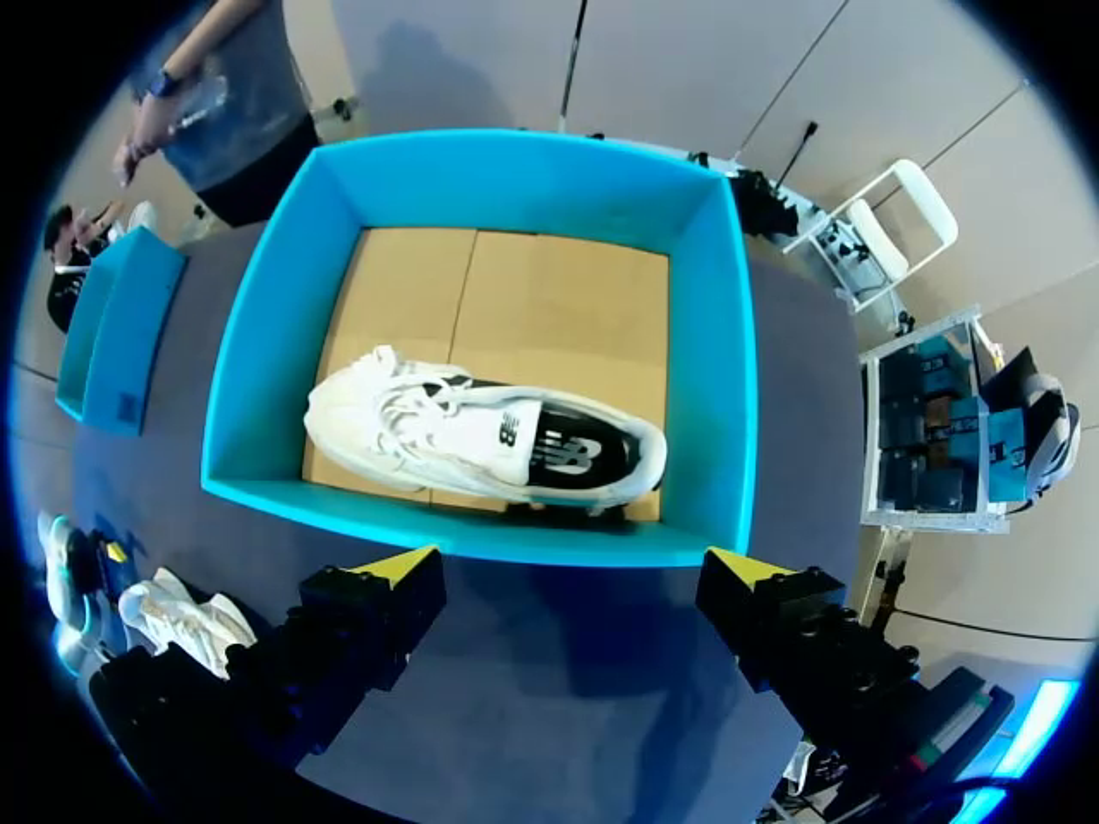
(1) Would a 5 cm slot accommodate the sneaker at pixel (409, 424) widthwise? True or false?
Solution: false
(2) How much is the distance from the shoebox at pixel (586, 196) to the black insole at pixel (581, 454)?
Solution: 23.2 cm
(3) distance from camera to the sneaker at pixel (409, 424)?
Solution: 22.5 cm
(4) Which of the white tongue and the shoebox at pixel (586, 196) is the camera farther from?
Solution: the shoebox
